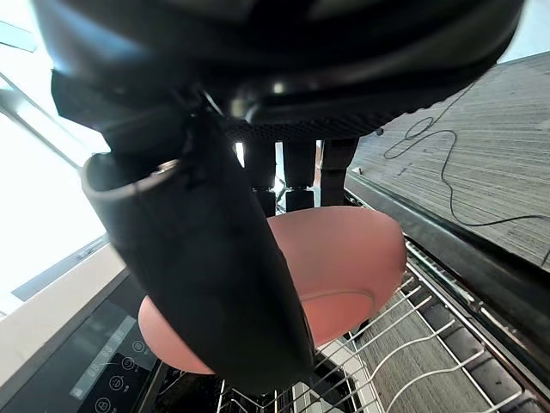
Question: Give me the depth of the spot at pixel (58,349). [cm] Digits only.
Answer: 24.5

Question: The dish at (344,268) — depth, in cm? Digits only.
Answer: 11.0

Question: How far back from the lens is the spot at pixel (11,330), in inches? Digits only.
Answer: 8.0

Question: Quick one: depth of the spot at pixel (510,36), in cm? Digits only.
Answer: 4.8

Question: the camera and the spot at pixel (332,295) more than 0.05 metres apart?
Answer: yes

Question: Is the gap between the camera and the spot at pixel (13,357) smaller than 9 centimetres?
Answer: no

